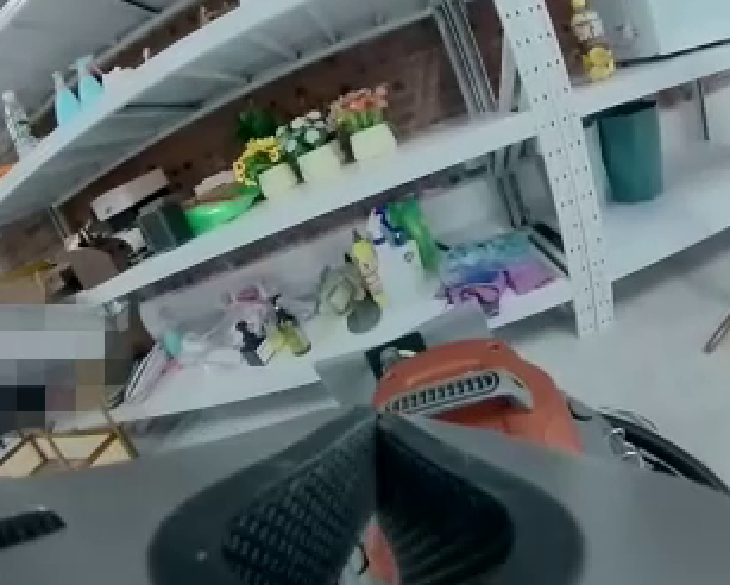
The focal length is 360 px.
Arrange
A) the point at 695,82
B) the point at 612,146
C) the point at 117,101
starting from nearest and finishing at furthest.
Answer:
the point at 117,101
the point at 612,146
the point at 695,82

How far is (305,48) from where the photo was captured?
106.0 cm

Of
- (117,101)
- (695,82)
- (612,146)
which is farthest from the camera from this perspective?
(695,82)

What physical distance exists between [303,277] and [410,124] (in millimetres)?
774

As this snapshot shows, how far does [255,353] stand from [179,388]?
0.34 m

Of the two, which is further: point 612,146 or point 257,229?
point 612,146

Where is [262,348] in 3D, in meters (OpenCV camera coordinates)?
(-0.306, 0.170, 1.072)

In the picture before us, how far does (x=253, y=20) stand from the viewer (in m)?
0.58

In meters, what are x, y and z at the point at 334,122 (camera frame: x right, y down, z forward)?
(-0.096, -0.497, 0.984)

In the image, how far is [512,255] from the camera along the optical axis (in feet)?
3.02

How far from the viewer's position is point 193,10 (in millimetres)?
1078

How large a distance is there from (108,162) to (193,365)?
0.96 meters

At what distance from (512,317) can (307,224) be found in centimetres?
91.8

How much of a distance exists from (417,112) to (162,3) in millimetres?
1061

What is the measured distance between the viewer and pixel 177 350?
4.237 ft

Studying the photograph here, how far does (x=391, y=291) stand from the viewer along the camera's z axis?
1.03 m

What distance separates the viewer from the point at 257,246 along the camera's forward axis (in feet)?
5.03

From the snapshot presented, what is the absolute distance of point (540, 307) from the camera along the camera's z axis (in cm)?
85.0

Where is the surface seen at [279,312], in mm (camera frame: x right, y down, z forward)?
(-238, 58, 999)

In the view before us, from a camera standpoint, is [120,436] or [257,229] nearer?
[257,229]

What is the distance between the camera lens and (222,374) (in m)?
1.13

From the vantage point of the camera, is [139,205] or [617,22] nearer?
[617,22]

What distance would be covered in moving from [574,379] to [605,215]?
0.55 meters
